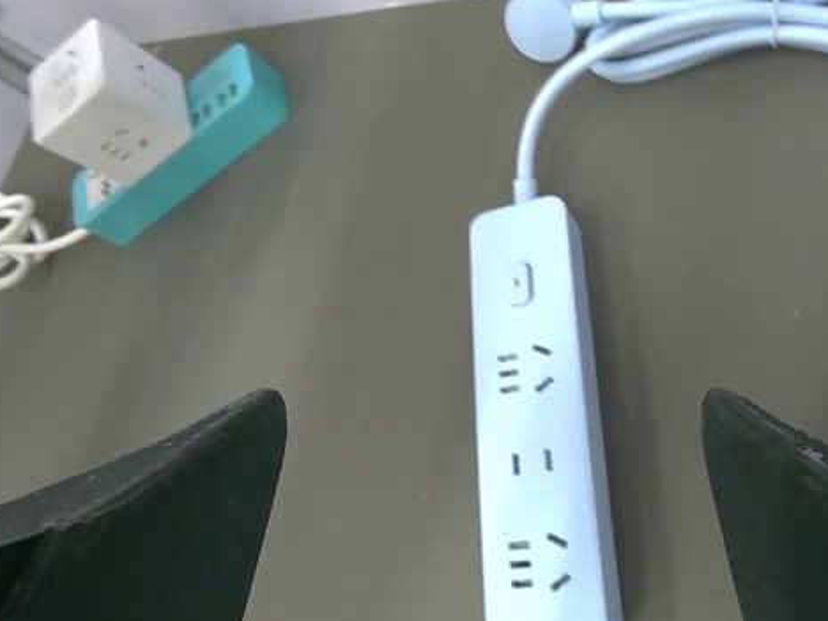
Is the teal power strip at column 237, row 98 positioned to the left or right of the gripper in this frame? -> My answer: left.
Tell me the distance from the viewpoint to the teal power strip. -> It's roughly 407 mm from the lens.
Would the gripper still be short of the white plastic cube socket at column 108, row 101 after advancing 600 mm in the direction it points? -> No.
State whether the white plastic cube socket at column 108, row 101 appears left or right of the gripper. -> That's left.
